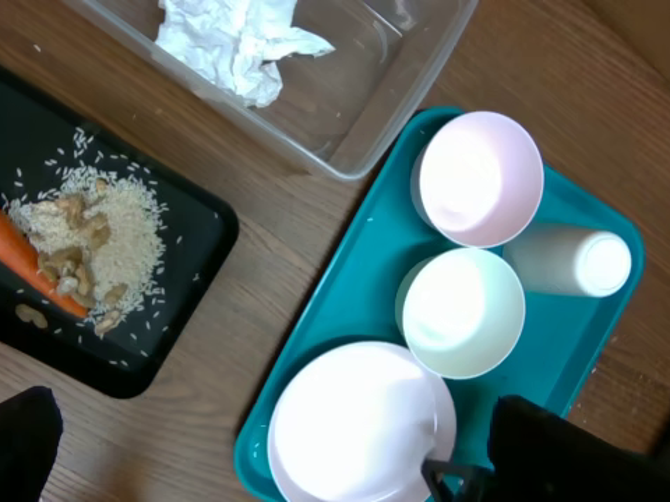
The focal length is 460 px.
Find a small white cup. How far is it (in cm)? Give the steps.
Position in the image: (459, 297)
Edges: (405, 339), (521, 287)
Size in the image = √((521 − 405)² + (339 − 287)²) = 127 px
True size ≈ 11.5 cm
Depth = focal length × true size ÷ size in the image = 460 × 11.5 ÷ 127 = 41.7 cm
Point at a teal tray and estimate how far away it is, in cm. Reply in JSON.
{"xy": [391, 241], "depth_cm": 44.0}
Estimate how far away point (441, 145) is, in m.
0.41
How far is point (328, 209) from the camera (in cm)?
42.8
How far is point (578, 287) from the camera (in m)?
0.38
